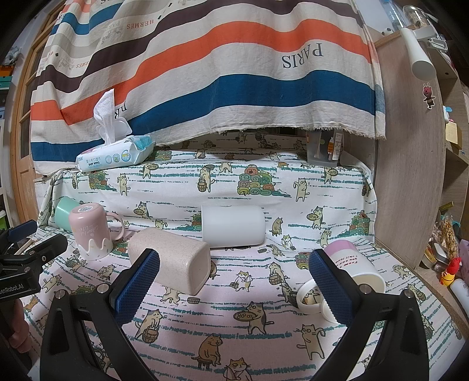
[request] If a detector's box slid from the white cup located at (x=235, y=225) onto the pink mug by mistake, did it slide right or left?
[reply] Left
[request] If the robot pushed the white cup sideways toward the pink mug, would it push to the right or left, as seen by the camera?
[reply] Left
